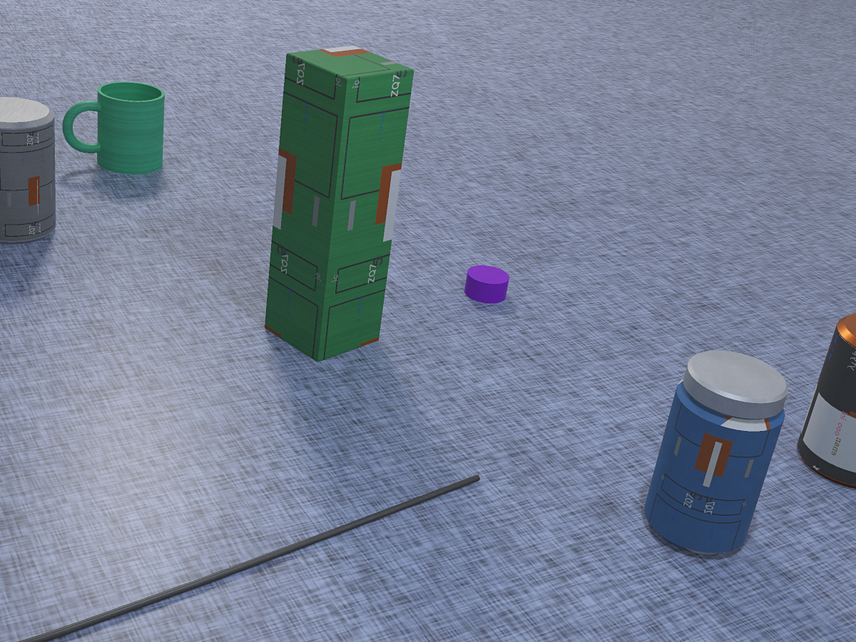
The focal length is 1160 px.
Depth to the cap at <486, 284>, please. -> 1017 mm.
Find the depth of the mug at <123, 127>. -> 1157 mm.
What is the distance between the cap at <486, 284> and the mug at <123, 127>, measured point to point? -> 414 mm.
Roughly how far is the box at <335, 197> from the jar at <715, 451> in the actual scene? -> 320 mm.
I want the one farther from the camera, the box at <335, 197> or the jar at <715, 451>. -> The box.
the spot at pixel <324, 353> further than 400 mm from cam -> Yes.
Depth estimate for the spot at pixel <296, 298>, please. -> 891 mm.
